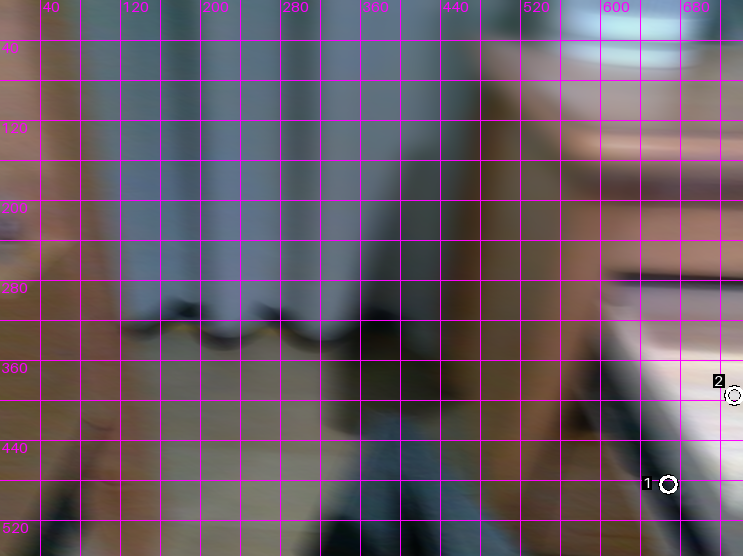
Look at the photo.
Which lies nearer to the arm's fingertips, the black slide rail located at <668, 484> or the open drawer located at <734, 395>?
The black slide rail.
